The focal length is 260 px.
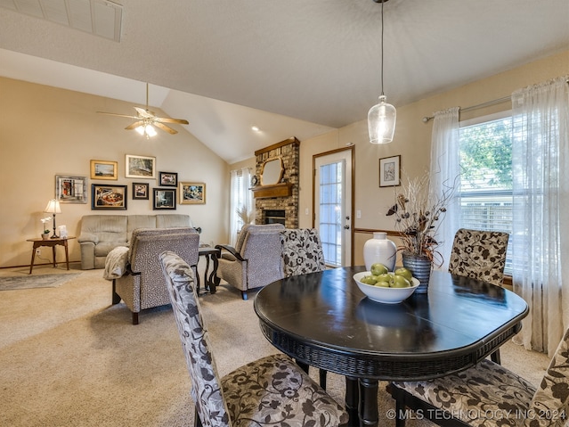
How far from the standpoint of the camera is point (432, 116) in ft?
9.79

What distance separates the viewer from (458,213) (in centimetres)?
278

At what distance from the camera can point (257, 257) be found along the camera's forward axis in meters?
3.43

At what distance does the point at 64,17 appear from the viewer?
1.78 meters

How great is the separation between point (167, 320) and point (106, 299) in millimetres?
1247

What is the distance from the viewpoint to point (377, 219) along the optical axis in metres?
3.65

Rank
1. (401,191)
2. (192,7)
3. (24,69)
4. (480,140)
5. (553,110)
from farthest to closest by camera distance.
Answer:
1. (24,69)
2. (401,191)
3. (480,140)
4. (553,110)
5. (192,7)

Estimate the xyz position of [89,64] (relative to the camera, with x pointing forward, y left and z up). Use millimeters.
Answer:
(2380, 1767, 1347)

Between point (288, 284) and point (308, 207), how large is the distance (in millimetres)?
3462

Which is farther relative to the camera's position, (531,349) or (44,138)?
(44,138)

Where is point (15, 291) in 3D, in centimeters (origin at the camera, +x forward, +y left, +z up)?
(366, 374, -109)

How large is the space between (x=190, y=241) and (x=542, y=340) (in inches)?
131

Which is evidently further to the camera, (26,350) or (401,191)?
(401,191)

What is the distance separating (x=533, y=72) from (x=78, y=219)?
25.1ft

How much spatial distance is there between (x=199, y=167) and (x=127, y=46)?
17.6 feet

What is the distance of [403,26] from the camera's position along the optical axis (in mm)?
1862

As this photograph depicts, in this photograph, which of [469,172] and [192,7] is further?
[469,172]

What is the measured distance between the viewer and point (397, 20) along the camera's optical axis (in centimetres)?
180

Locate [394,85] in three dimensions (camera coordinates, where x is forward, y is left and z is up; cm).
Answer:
(277, -116, 135)

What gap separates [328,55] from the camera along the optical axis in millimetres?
2215

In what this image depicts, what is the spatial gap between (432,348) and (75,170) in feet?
23.4

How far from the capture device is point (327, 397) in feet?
3.33

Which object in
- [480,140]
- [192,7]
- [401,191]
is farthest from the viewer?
[401,191]
